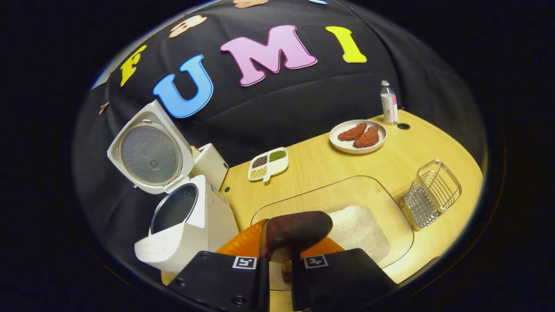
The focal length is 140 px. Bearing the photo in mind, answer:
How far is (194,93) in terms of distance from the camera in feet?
1.604

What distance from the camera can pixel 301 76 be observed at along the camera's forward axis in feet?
1.638

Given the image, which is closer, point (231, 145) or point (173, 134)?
point (173, 134)

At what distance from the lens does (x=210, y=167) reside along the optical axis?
49.6 cm

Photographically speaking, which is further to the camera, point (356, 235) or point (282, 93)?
point (282, 93)

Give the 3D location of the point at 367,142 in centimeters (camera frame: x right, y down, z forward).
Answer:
(27.5, -6.0, 36.6)

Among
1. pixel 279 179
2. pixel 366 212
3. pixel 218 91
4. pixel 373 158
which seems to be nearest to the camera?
pixel 366 212

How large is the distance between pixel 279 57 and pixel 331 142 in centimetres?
46.3

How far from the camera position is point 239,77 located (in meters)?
0.485

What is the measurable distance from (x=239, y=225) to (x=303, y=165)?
280mm

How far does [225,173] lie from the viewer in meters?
0.581

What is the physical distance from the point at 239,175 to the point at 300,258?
51.1 cm

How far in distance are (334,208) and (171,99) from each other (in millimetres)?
819

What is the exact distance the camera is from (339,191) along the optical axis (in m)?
0.294

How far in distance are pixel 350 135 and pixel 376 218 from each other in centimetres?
33.7

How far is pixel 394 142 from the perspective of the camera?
0.322m

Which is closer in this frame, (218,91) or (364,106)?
(218,91)

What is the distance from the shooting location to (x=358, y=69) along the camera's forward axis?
47.1 cm

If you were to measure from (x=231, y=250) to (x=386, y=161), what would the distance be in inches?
15.53

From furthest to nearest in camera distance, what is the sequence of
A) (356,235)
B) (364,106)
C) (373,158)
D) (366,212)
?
(364,106)
(373,158)
(366,212)
(356,235)

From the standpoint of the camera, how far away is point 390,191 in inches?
8.73

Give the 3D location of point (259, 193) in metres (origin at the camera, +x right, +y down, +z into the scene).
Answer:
(-0.059, 0.118, 0.409)

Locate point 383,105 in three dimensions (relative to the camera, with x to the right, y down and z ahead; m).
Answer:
(0.393, -0.229, 0.369)
